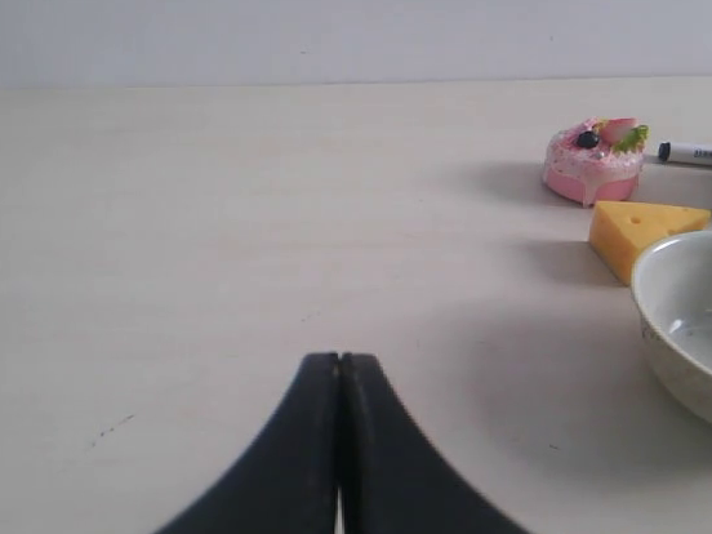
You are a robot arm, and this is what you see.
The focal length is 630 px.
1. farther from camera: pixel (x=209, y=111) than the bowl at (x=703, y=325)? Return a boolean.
true
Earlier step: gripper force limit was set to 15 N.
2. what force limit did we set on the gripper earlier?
The gripper force limit was set to 15 N.
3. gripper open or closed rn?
Looks closed
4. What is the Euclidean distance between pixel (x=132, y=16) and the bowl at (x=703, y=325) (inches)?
22.1
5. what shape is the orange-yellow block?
Wedge, roughly triangular
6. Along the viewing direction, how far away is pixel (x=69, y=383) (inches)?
13.7
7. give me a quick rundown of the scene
A pale tabletop, mostly empty on the left and in the middle. Along the right side there's a pink cake-like item with fruit on top, a yellow-orange cheese-like wedge, a white bowl cut off by the frame, and part of a marker. The dark gripper comes in from the bottom.
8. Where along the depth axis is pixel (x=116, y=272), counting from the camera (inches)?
16.5
